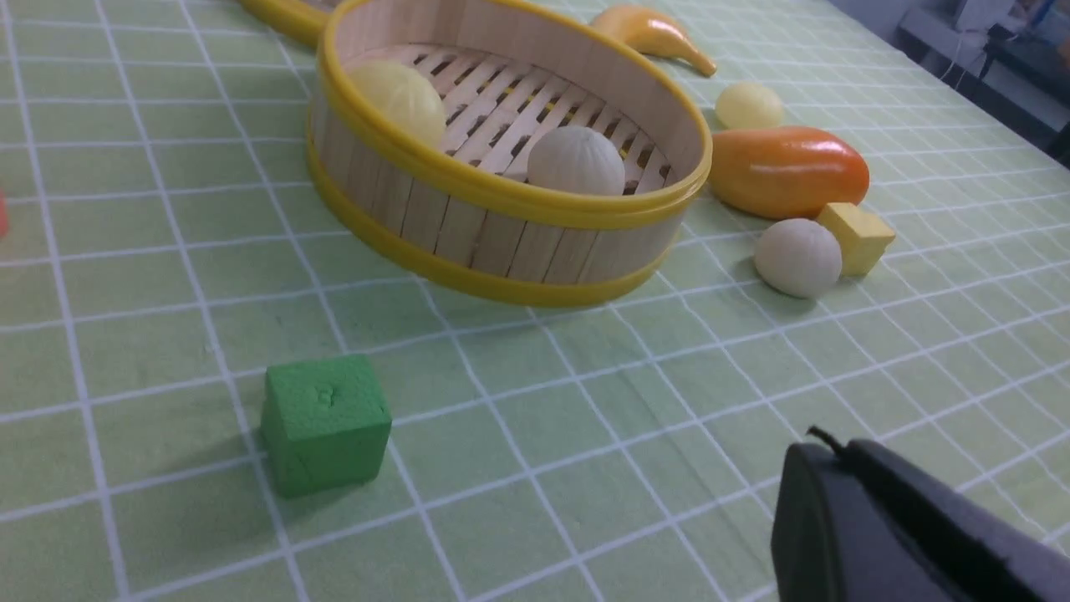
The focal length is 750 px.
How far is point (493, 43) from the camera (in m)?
0.492
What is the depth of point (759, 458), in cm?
34.7
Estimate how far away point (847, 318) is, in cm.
45.9
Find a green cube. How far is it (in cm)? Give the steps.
Location: (324, 420)
Opposite edges: (313, 361), (339, 486)
Size in the image = √((339 − 313)² + (486 − 361)²) = 128 px
Physical size ≈ 4.5 cm
Depth = focal length × physical size / size in the image = 750 × 4.5 / 128 = 26.4 cm
